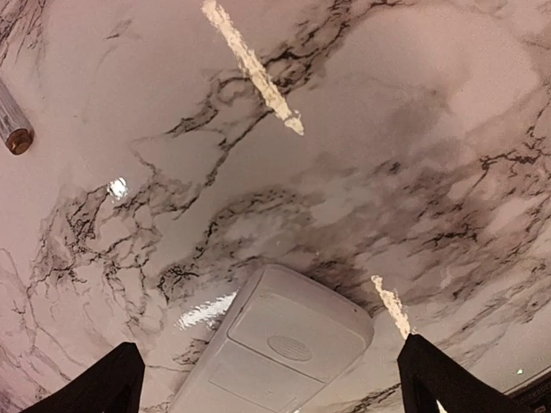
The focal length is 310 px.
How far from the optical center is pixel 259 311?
10.6cm

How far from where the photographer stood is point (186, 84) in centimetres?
10.1

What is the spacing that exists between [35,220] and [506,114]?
23.0 centimetres

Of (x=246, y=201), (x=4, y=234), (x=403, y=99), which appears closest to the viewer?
(x=403, y=99)

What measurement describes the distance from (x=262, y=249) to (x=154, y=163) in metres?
0.054

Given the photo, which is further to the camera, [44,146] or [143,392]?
[143,392]

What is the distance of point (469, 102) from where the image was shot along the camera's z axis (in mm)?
87

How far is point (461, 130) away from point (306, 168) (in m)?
0.057

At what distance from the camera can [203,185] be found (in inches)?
4.45

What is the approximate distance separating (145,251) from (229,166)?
0.057 metres

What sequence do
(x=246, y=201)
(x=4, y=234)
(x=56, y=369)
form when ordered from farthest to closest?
(x=56, y=369) > (x=4, y=234) > (x=246, y=201)

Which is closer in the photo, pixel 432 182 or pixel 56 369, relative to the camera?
pixel 432 182

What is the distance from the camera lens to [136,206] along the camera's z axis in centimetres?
12.1

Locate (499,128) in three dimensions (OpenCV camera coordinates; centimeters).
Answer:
(8.1, -2.8, 8.8)

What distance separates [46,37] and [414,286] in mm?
199

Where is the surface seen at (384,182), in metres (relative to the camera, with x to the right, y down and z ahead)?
(0.038, -0.008, 0.102)

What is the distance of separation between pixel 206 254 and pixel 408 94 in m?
0.097

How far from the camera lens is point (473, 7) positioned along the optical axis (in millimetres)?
75

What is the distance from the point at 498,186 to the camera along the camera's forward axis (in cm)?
9.4

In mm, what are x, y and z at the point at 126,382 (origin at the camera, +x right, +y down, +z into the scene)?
(-47, 56, 79)

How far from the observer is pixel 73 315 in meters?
0.157

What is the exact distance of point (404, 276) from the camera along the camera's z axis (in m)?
0.112

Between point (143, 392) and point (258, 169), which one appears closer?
point (258, 169)
